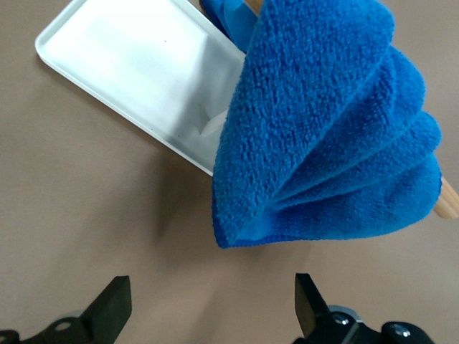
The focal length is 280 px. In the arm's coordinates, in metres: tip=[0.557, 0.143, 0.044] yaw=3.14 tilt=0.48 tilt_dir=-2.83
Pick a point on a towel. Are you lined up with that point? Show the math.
Towel: at (328, 139)
Spot straight below the gripper: (189, 262)
Error right in the picture ≈ 0.022 m
Error up in the picture ≈ 0.072 m
Picture right, in the arm's axes = (cos(yaw), sin(yaw)) = (cos(3.14), sin(3.14)) = (-1.000, 0.002)
Picture up, in the arm's axes = (-sin(yaw), cos(yaw)) = (-0.002, -1.000)
Move = error right · picture right + error up · picture up = 0.022 · (-1.000, 0.002) + 0.072 · (-0.002, -1.000) = (-0.022, -0.072) m
Target = tip + move = (0.557, 0.143) + (-0.022, -0.072) = (0.535, 0.071) m
Length of the move = √((-0.022)² + (-0.072)²) = 0.075 m
Lined up (within 0.02 m)? 0.075 ≥ 0.02, so no
